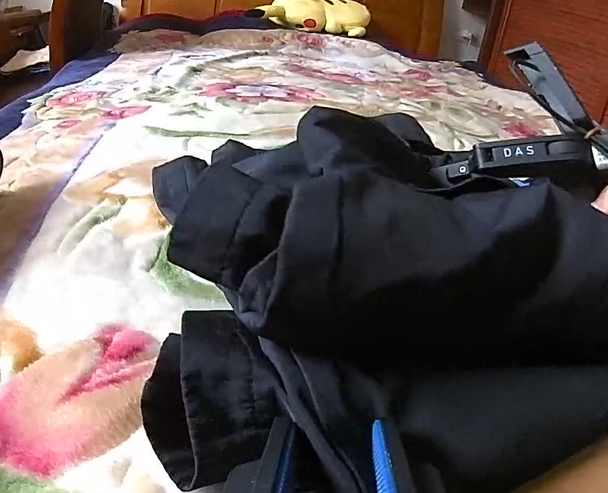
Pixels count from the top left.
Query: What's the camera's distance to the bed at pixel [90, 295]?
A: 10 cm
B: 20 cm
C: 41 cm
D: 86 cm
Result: B
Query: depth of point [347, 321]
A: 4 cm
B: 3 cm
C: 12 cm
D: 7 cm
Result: C
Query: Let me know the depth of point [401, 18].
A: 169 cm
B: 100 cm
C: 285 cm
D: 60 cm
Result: A
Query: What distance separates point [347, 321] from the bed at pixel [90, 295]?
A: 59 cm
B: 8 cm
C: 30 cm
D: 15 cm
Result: D
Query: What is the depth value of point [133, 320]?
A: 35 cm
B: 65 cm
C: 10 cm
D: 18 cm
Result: D
